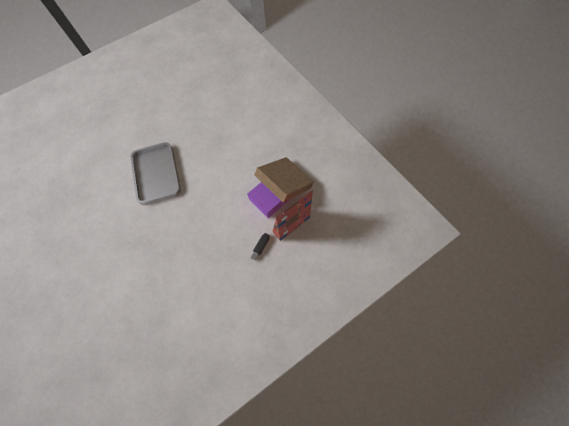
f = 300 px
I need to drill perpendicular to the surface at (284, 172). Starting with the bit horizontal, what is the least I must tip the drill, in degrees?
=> 59°
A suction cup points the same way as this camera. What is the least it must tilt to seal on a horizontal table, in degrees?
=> 23°
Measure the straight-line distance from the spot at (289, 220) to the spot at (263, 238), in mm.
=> 68 mm
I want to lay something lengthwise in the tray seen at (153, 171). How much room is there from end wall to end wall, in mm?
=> 110 mm
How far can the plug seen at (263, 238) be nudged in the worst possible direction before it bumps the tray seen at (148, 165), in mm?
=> 177 mm
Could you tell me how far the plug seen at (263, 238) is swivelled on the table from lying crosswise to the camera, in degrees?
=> 61°
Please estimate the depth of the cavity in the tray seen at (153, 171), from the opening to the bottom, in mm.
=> 8 mm
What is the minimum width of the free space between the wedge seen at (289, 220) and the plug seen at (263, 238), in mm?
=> 9 mm
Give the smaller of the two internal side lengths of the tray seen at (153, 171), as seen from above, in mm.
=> 70 mm
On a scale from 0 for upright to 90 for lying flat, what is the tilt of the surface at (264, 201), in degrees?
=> 90°
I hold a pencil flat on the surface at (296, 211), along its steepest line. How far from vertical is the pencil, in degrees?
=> 0°
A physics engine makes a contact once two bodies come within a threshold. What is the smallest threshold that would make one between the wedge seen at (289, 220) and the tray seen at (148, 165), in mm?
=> 188 mm
